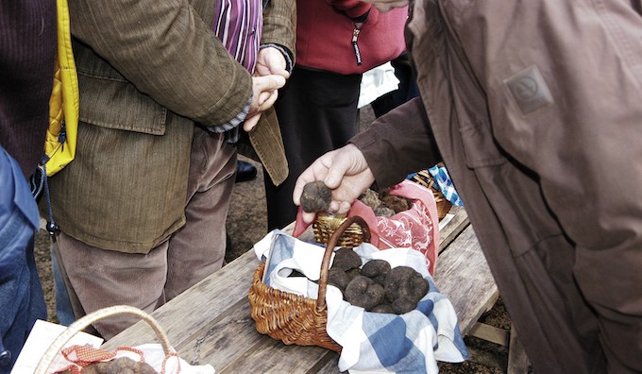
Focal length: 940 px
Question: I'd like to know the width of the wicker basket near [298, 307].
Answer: 0.7 ft

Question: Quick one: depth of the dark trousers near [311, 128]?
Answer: 8.9 ft

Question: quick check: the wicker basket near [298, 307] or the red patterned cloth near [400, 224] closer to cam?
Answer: the wicker basket

